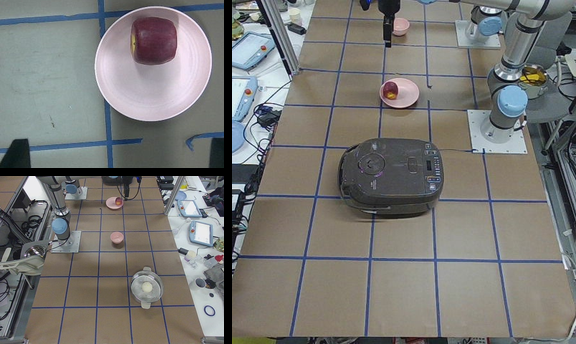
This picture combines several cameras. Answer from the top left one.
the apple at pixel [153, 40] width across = 7.2 cm
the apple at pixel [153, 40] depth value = 44.0 cm
